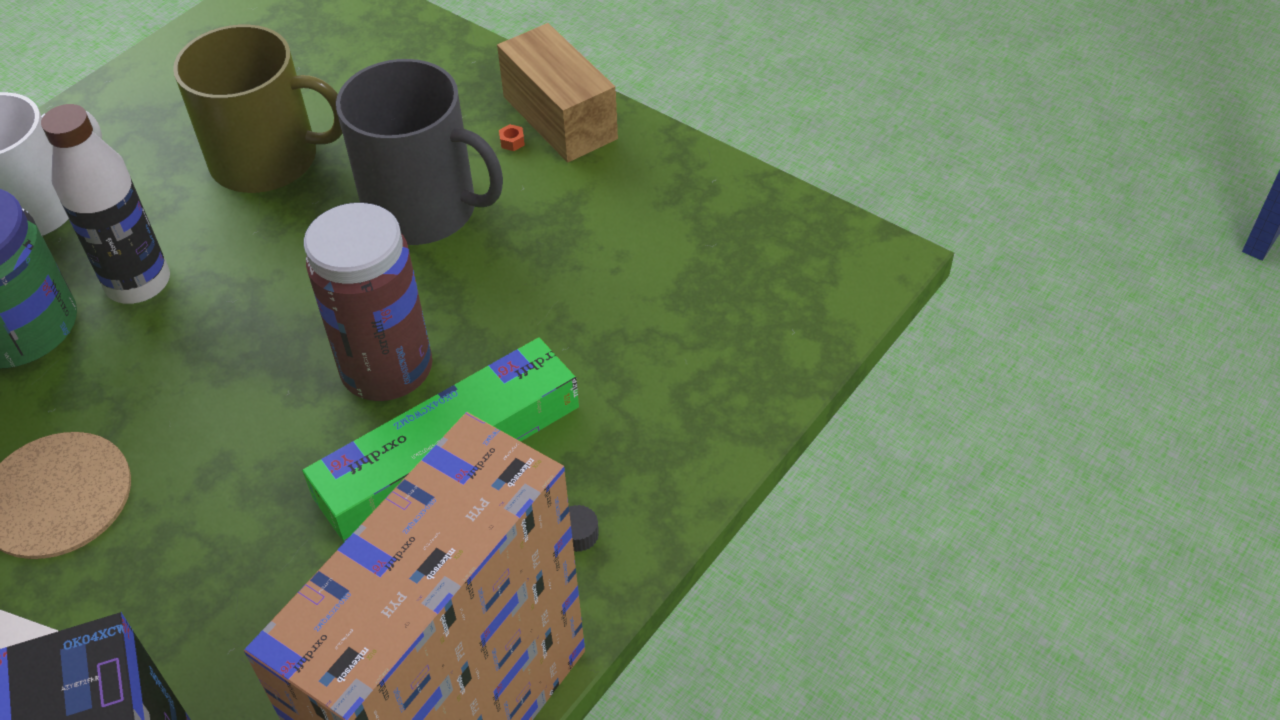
- farther-by pixel (878, 91) vs the cap near (583, 527): 140 cm
- farther-by the mug near (256, 120) vs pixel (444, 662): 39 cm
- estimated 3D distance, pixel (878, 91) to the box near (398, 444): 157 cm
- pixel (350, 542) camera depth: 65 cm
- the cap near (583, 527)–the mug near (256, 120) distance: 43 cm
- the bottle near (104, 208) camera depth: 95 cm
